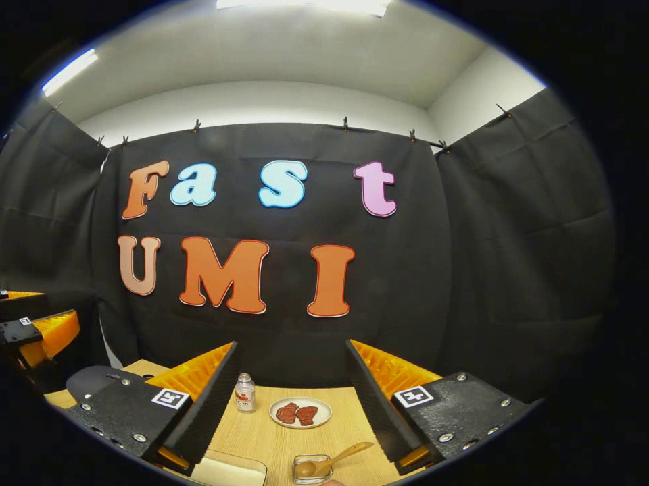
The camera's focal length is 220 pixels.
Q1. Point 452,140 — depth? Answer in cm. Round it.
A1. approx. 197 centimetres

Q2. How far from the camera would you say point 134,267 is? Answer in cm. Round it.
A2. approx. 63 centimetres

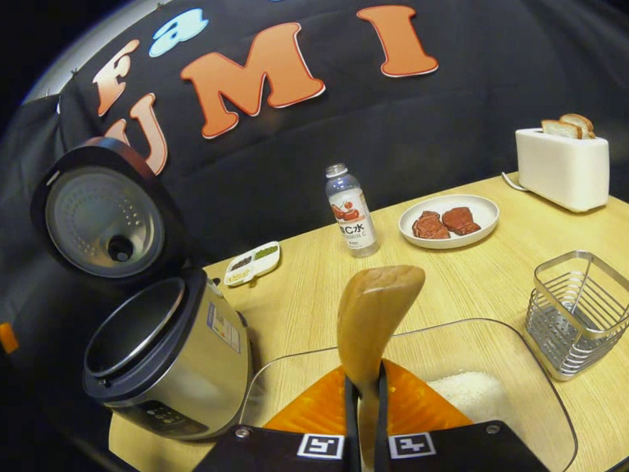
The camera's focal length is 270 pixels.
Q3. Point 141,290 — depth? Answer in cm. Round it.
A3. approx. 33 centimetres

Q4. How far from the camera would you say point 340,95 is? Answer in cm. Round it.
A4. approx. 56 centimetres

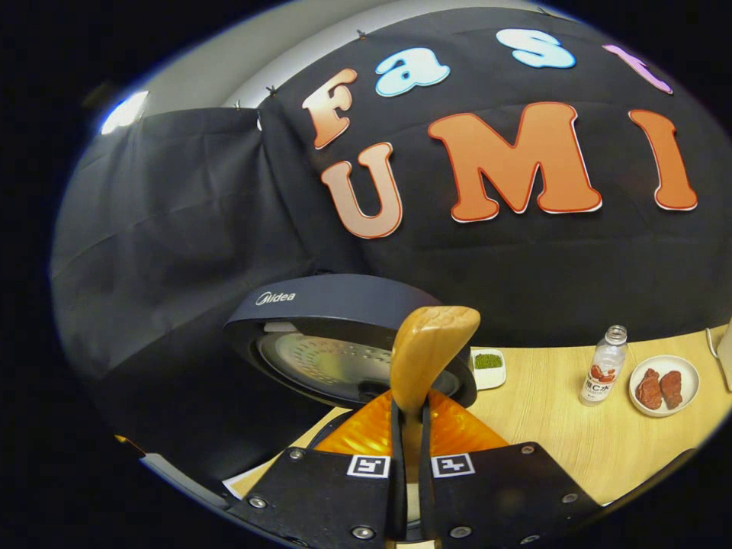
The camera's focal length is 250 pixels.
Q5. Point 332,375 — depth? Answer in cm. Round it.
A5. approx. 23 centimetres

Q6. How far from the camera would you say point 421,226 is? Answer in cm. Round it.
A6. approx. 57 centimetres

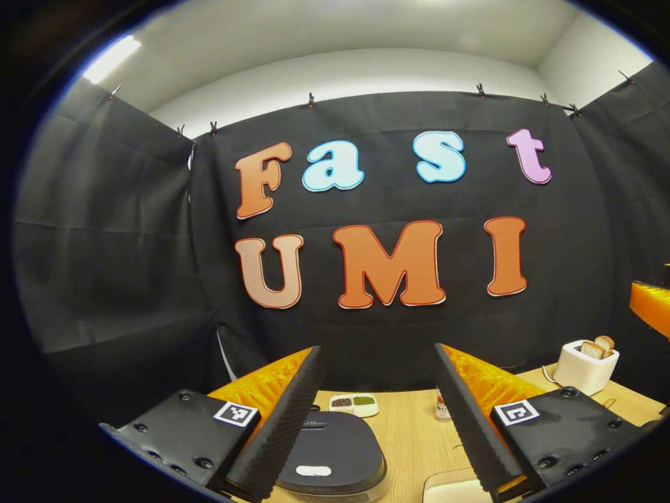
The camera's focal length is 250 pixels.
Q7. Point 212,194 — depth? Answer in cm. Round it.
A7. approx. 98 centimetres

Q8. How far from the camera would you say point 354,390 is? Answer in cm. Round it.
A8. approx. 77 centimetres

